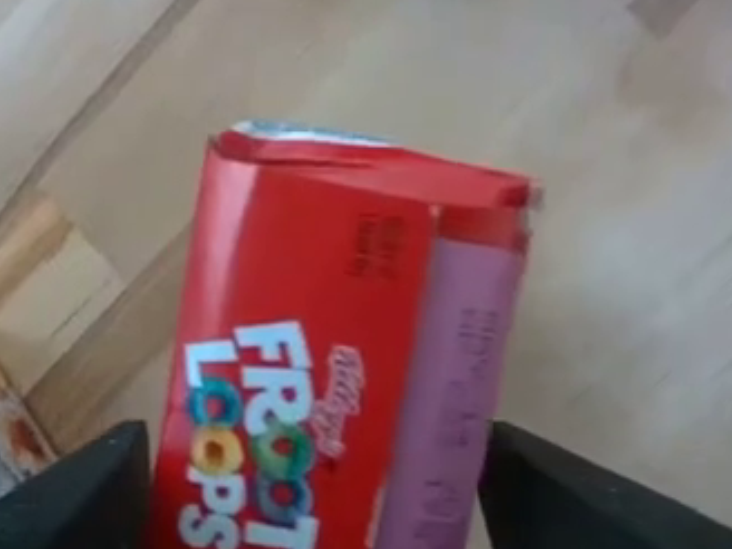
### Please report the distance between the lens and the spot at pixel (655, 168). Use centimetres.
Looks like 20.1 centimetres.

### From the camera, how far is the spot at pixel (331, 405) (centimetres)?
Close to 8.1 centimetres.

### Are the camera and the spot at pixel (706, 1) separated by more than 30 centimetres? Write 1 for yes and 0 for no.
0

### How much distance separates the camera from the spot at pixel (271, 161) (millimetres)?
Roughly 84 millimetres from the viewpoint.

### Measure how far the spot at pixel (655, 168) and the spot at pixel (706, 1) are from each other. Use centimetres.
It's about 4.3 centimetres.

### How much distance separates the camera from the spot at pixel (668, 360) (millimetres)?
Somewhere near 201 millimetres.

